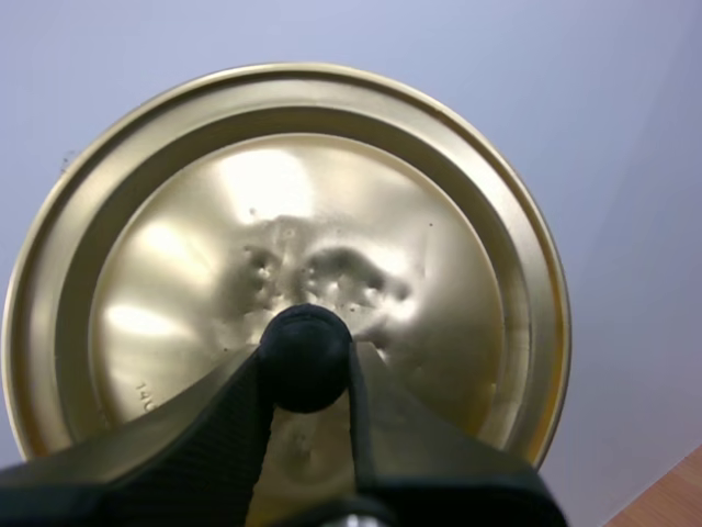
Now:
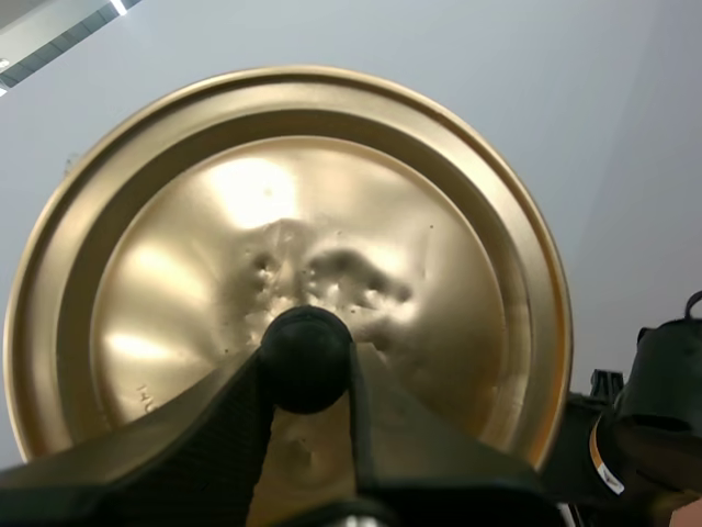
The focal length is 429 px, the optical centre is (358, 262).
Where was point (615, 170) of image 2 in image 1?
[641, 162]
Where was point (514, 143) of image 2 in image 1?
[534, 114]
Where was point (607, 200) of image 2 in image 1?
[628, 195]
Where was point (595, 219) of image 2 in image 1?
[613, 215]
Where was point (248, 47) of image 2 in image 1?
out of view
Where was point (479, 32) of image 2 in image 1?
out of view
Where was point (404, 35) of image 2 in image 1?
out of view
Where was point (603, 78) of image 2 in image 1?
[640, 53]
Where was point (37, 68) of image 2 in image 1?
out of view
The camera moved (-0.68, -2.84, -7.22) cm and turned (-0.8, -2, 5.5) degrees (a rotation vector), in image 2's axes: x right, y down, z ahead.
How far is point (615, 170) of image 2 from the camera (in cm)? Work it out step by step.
Same point in image 1: (641, 162)
Lens distortion: small
Without the rotation = (641, 162) rotated by (0.8, 2, -5.5) degrees = (653, 125)
Parallax in y = 125 - 170 = -45 px
Pixels from centre = 125 - 262 = -137 px
Depth = (focal length · move down - pixels from centre · move ahead) / parallax = (429 · (-2.84) - (-137) · (-7.22)) / (-45) = (-1218.36 - 989.14) / (-45) = -2207.5 / (-45) = 49.1 cm
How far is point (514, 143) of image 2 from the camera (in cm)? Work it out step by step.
Same point in image 1: (534, 114)
Lens distortion: small
Without the rotation = (534, 114) rotated by (0.8, 2, -5.5) degrees = (537, 88)
Parallax in y = 88 - 143 = -55 px
Pixels from centre = 88 - 262 = -174 px
Depth = (focal length · move down - pixels from centre · move ahead) / parallax = (429 · (-2.84) - (-174) · (-7.22)) / (-55) = (-1218.36 - 1256.28) / (-55) = -2474.64 / (-55) = 45.0 cm
